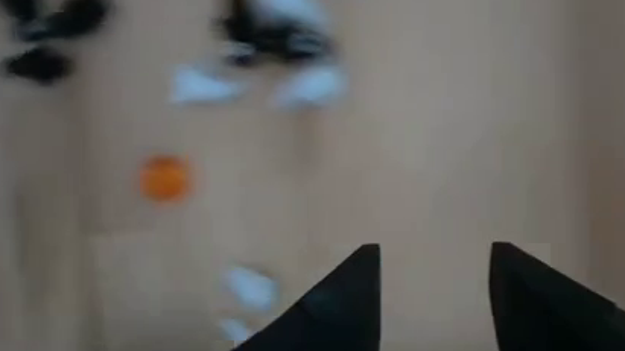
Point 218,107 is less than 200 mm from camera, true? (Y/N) N
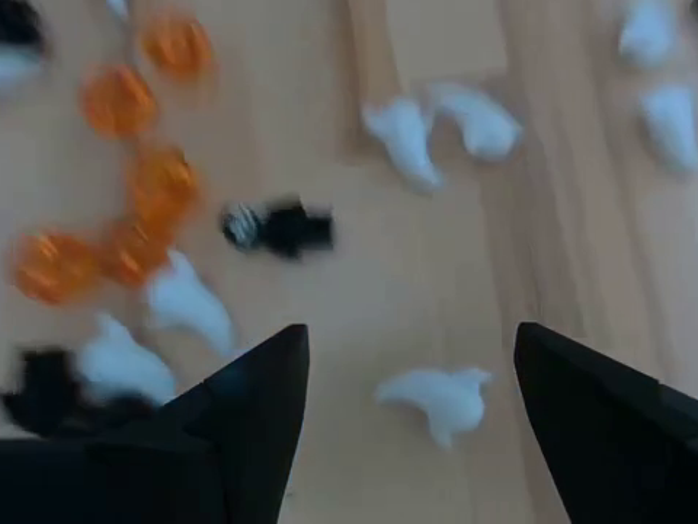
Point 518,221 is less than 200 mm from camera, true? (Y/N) Y
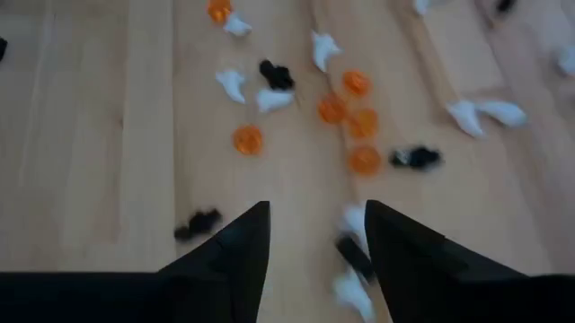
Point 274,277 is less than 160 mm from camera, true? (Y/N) N
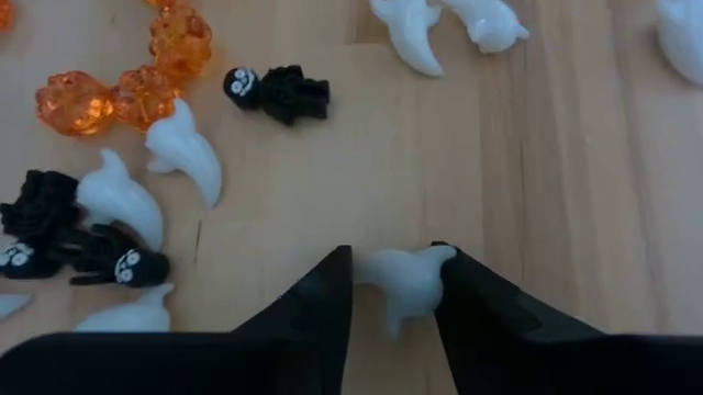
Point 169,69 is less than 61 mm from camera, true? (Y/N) N
